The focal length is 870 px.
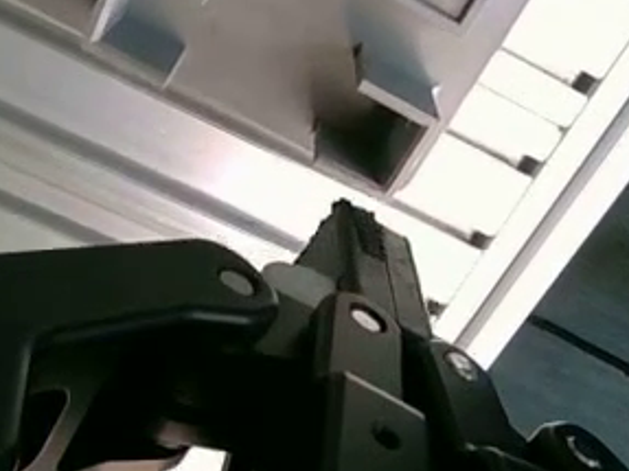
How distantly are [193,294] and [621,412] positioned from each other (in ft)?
4.86

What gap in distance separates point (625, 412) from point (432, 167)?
4.019ft

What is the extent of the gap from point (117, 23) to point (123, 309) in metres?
0.25

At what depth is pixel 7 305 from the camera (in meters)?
0.09

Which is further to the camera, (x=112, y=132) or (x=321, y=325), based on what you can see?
(x=112, y=132)

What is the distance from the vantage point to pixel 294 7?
1.115 ft

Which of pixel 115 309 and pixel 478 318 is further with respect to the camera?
pixel 478 318

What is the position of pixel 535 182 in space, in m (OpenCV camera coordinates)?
(0.095, -0.022, 0.378)

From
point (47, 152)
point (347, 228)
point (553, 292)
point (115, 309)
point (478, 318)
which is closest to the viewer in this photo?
point (115, 309)

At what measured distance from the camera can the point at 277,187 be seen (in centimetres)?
38.0

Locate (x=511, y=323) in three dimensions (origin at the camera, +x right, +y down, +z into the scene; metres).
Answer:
(0.093, 0.042, 0.408)

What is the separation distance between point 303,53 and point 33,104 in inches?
4.54

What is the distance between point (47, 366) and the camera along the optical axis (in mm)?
89

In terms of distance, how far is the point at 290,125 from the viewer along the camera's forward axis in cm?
36.2

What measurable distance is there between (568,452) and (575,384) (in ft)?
4.58

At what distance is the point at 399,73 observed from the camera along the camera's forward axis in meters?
0.35

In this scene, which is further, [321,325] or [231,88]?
[231,88]

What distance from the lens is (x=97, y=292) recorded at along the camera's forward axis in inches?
3.86

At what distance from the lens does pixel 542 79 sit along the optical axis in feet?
1.18

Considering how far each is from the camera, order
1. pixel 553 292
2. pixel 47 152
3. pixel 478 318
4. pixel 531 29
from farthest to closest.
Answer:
pixel 553 292
pixel 478 318
pixel 47 152
pixel 531 29

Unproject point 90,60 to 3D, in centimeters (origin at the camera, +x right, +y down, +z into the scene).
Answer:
(-9.1, -7.1, 35.7)

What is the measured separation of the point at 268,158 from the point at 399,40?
0.07 m

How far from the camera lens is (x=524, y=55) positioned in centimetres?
35.4
